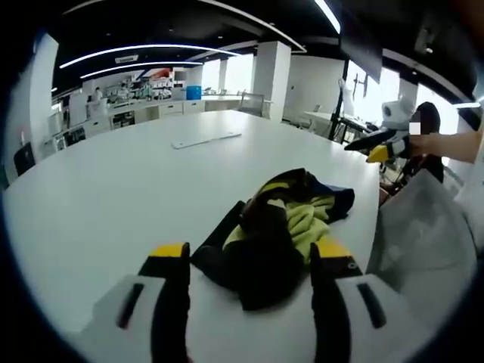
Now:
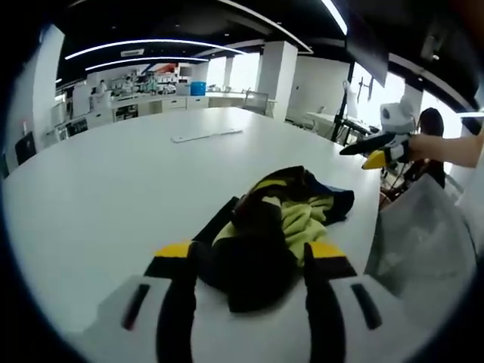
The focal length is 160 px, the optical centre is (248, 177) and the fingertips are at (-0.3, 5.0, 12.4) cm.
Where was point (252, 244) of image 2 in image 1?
[260, 246]
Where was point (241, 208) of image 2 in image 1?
[248, 212]
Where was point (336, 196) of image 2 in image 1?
[337, 195]
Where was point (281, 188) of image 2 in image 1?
[284, 190]
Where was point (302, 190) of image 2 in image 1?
[305, 191]
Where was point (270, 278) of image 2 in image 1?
[278, 277]
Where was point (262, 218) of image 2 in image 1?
[268, 221]
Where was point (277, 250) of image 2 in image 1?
[284, 250]
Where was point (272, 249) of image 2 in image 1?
[279, 250]
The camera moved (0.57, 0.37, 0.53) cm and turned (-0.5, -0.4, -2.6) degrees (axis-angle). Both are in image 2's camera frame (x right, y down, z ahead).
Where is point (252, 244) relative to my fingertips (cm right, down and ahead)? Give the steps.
Match in image 1: (260, 246)
Lens distortion: small
Corrected for the turn = (260, 246) rotated by (0.5, 0.4, 2.6) degrees = (258, 245)
Shift in x = 258 − 252 = 6 px, too small to triangulate
Estimated depth ≈ 16.2 cm
Right of the camera ≈ 0.4 cm
Down from the camera ≈ 7.2 cm
From the fingertips = (right, down, depth) − fingertips = (0.4, 7.2, 16.2) − (-0.3, 5.0, 12.4) = (0.7, 2.2, 3.8) cm
Between the fingers? no
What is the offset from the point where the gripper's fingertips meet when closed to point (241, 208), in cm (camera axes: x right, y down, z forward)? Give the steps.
Match in image 1: (248, 212)
Lens distortion: small
Corrected for the turn = (248, 212) rotated by (0.5, 0.4, 2.6) degrees = (248, 211)
Shift in x = 248 − 241 = 7 px, too small to triangulate
Estimated depth ≈ 19.2 cm
Right of the camera = (x − centre x) × depth ÷ focal length = (241 − 248) × 19.2 ÷ 160 = -0.8 cm
Down from the camera = (y − centre y) × depth ÷ focal length = (208 − 177) × 19.2 ÷ 160 = 3.7 cm
From the fingertips = (right, down, depth) − fingertips = (-0.8, 3.7, 19.2) − (-0.3, 5.0, 12.4) = (-0.5, -1.3, 6.8) cm
Between the fingers? no
